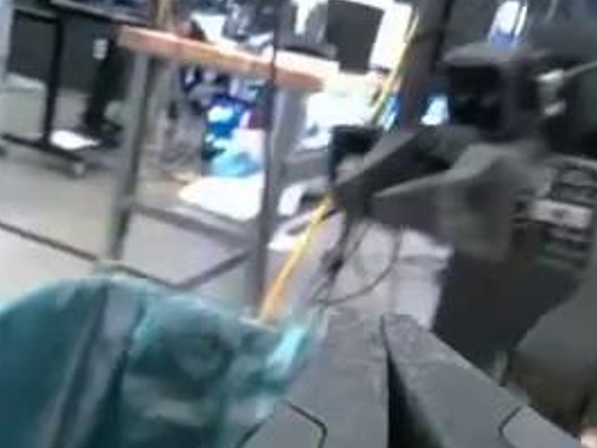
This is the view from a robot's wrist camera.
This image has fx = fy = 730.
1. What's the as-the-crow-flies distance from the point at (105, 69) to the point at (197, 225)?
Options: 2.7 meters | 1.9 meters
1.9 meters
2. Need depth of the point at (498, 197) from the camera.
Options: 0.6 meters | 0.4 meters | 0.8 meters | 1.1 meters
0.4 meters
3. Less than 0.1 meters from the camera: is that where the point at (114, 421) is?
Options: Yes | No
No
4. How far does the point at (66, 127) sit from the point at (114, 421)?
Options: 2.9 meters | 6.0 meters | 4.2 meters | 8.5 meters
4.2 meters
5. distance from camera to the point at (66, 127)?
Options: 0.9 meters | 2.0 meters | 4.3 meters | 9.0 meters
4.3 meters
